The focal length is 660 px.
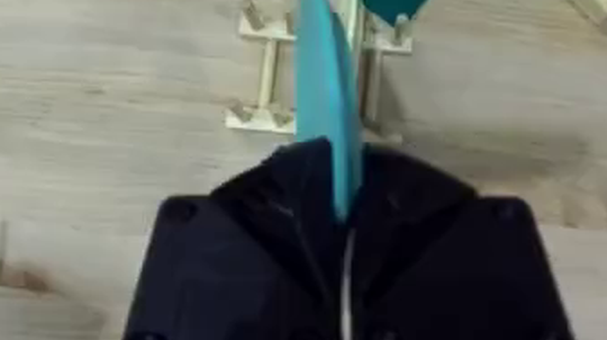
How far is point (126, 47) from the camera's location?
0.494 meters

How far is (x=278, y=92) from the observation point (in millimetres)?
480

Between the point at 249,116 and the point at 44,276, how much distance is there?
184mm

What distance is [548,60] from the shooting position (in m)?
0.473

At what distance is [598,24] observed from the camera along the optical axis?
46.8cm

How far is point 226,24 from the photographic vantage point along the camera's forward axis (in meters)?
0.490

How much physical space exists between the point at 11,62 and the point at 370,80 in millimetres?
267

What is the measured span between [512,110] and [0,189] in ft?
1.231

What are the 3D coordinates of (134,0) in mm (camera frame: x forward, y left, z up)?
(496, 128, 129)

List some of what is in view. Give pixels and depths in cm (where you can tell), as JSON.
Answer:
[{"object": "bright cyan plate", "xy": [334, 92]}, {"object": "wooden dish rack", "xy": [267, 67], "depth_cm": 47.5}]

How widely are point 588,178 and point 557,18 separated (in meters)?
0.121

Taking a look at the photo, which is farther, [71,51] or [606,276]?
[71,51]

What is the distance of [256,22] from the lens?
468 millimetres

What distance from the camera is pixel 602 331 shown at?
0.458 metres

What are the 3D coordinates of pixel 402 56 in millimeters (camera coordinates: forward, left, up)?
(480, -74, 84)

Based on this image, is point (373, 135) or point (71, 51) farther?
point (71, 51)

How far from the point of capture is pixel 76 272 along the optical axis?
1.584 feet
